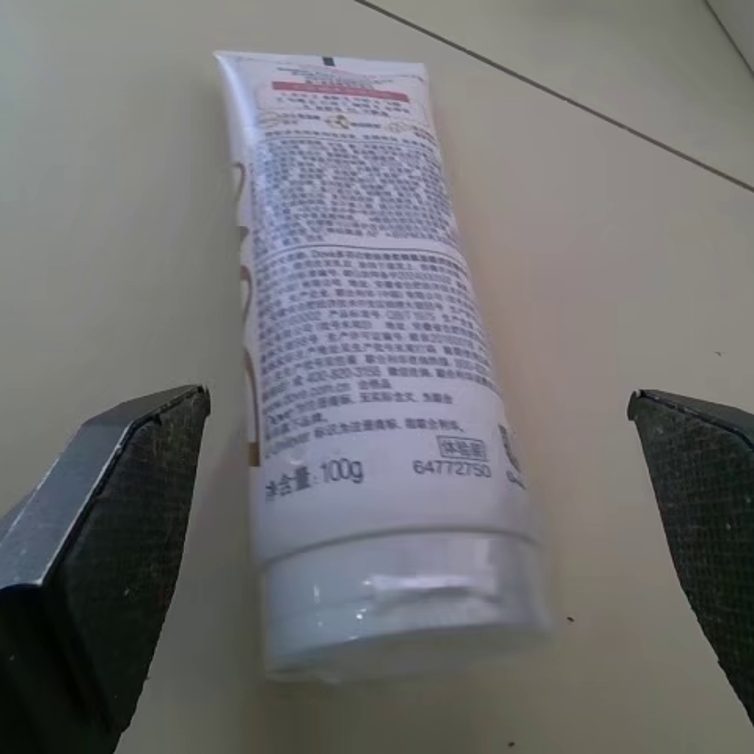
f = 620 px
Edge to edge, how wide is the white tube, in centimeters? A rough figure will do. Tell me briefly.
That'd be about 4 centimetres.
